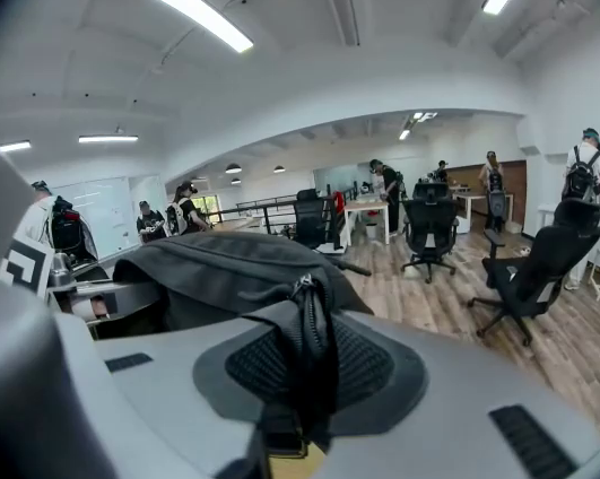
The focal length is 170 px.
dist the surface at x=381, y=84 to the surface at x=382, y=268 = 2.69 m
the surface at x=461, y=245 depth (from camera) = 2.06 m
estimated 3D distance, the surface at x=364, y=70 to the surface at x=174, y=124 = 4.51 m
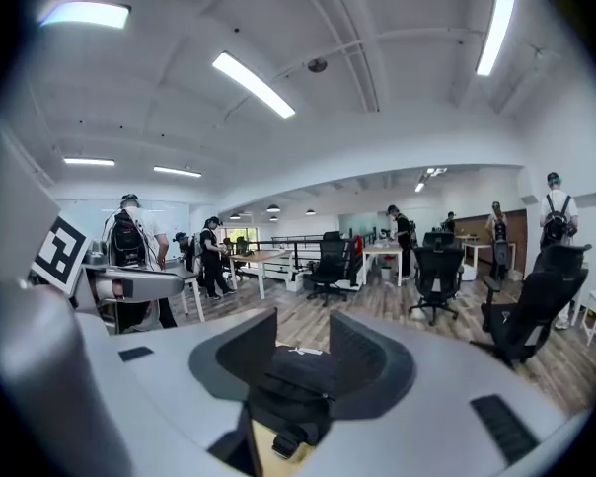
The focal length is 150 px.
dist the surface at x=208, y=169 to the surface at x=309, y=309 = 5.15 m
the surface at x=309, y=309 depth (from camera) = 2.15 m
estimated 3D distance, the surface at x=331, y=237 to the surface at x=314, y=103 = 2.63 m
